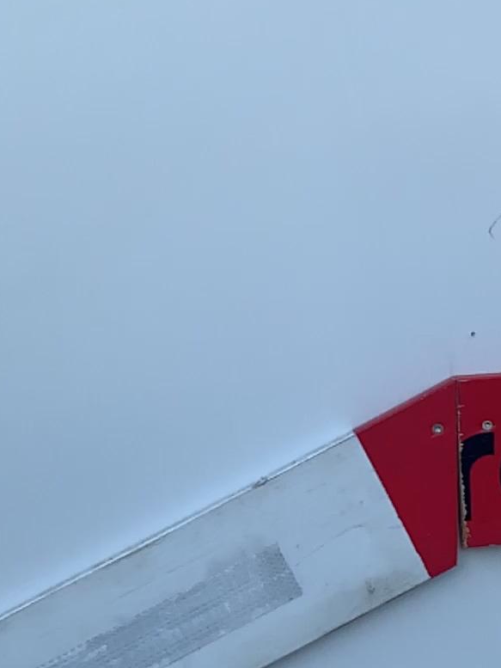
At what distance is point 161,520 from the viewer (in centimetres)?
117

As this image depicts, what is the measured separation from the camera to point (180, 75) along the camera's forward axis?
1136 mm

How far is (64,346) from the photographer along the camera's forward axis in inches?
45.4

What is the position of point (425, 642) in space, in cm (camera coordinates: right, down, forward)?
(15, 27, 117)

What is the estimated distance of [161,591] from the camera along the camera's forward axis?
1.15m

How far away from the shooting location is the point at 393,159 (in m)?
1.14

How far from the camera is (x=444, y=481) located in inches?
45.1

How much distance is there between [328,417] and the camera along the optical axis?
3.81 ft

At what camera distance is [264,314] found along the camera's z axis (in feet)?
3.78

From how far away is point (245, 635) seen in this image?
1158 mm

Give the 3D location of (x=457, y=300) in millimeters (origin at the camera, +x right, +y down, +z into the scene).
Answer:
(175, -28, 1155)

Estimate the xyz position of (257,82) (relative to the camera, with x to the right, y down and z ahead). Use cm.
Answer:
(1, -20, 114)
